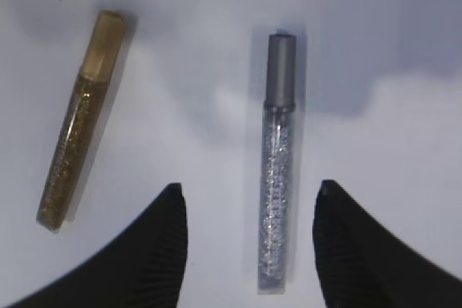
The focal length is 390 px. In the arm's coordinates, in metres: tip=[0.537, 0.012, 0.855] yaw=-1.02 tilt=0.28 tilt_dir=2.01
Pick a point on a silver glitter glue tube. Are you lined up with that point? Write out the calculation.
Silver glitter glue tube: pixel (276, 165)
Going straight down, the gripper lands at: (278, 123)
Error right in the picture ~ 0.000 m
Error up in the picture ~ -0.019 m
Picture right, in the arm's axes = (cos(yaw), sin(yaw)) = (cos(-1.02), sin(-1.02)) = (0.523, -0.852)
Picture up, in the arm's axes = (-sin(yaw), cos(yaw)) = (0.852, 0.523)
Move = error right * picture right + error up * picture up = 0.000 * (0.523, -0.852) + (-0.019) * (0.852, 0.523) = (-0.016, -0.010) m
Target = tip + move = (0.537, 0.012) + (-0.016, -0.010) = (0.521, 0.002) m
Length of the move = sqrt((-0.016)**2 + (-0.010)**2) = 0.019 m
Lined up (within 0.02 m)? 0.019 < 0.02, so yes
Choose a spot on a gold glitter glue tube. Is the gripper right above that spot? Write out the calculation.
Gold glitter glue tube: pixel (76, 137)
Going straight down, the gripper lands at: (278, 123)
Error right in the picture ~ -0.102 m
Error up in the picture ~ -0.018 m
Picture right, in the arm's axes = (cos(yaw), sin(yaw)) = (cos(-1.02), sin(-1.02)) = (0.523, -0.852)
Picture up, in the arm's axes = (-sin(yaw), cos(yaw)) = (0.852, 0.523)
Move = error right * picture right + error up * picture up = -0.102 * (0.523, -0.852) + (-0.018) * (0.852, 0.523) = (-0.069, 0.077) m
Target = tip + move = (0.537, 0.012) + (-0.069, 0.077) = (0.468, 0.089) m
Length of the move = sqrt((-0.069)**2 + 0.077**2) = 0.103 m
Lined up (within 0.02 m)? 0.103 >= 0.02, so no
